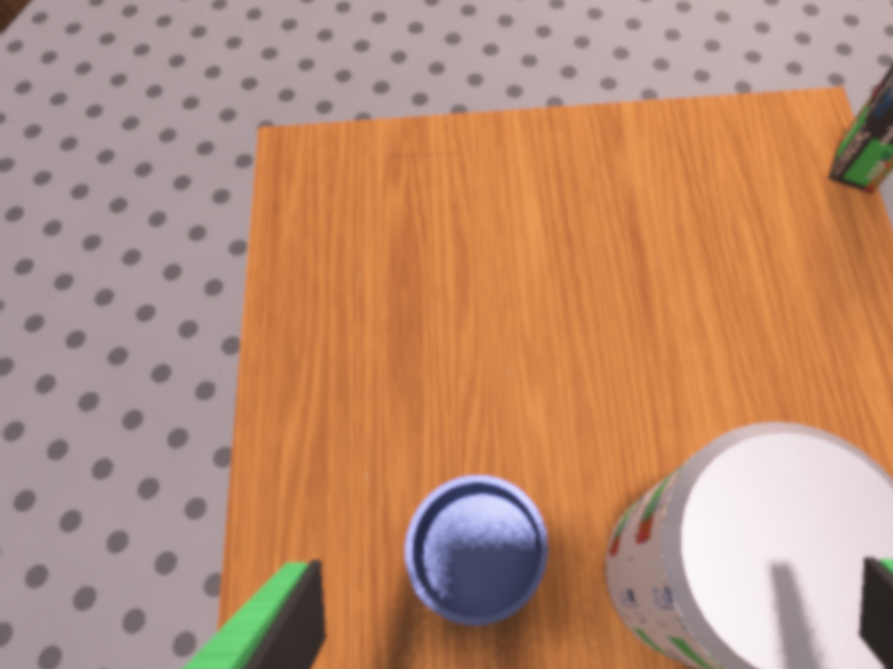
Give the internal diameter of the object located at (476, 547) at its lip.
Around 4.6 cm
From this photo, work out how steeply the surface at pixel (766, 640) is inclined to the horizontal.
Around 0 deg
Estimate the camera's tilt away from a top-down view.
Around 22 deg
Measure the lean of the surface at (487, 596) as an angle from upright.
Around 90 deg
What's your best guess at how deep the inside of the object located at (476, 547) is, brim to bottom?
Around 3.2 cm
